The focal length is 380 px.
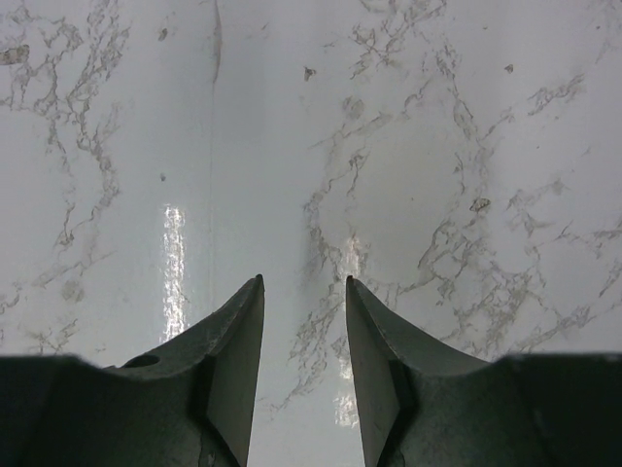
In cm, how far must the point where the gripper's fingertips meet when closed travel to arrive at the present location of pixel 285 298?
8.0

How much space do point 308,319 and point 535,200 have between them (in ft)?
0.510

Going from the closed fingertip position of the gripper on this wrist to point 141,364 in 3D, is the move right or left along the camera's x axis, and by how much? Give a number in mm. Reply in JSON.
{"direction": "left", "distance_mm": 30}

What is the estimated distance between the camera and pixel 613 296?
0.778 ft

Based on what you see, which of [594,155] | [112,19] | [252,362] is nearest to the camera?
[252,362]

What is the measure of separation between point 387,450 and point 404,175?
174 millimetres

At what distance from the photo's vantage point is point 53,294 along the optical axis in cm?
21.8

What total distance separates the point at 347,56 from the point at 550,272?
18.0cm

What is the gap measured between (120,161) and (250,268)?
9.6 centimetres

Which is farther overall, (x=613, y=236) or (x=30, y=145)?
(x=613, y=236)

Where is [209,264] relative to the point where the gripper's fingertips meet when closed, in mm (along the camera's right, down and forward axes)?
(-56, -3, 73)

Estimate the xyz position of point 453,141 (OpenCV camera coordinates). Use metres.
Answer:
(0.086, -0.055, 0.224)

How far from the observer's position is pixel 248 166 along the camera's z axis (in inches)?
8.63

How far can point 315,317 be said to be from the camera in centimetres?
22.7

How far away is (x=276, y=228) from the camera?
0.222m

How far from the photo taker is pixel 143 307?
0.727 ft

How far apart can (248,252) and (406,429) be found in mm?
170

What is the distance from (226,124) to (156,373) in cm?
17.7

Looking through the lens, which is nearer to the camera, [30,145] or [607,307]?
[30,145]

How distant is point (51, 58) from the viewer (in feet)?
0.686

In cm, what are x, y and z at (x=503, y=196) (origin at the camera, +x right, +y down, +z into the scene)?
(11.8, -2.3, 22.8)

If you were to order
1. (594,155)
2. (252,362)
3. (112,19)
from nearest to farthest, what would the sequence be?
(252,362), (112,19), (594,155)

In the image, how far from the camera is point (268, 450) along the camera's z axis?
232 mm

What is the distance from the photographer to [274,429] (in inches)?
9.10

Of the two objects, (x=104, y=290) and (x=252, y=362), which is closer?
(x=252, y=362)

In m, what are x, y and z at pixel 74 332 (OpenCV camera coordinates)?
(-0.138, 0.057, 0.220)

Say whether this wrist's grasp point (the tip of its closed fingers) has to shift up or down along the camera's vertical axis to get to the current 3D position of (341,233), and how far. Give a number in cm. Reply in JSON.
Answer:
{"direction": "up", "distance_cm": 2.2}
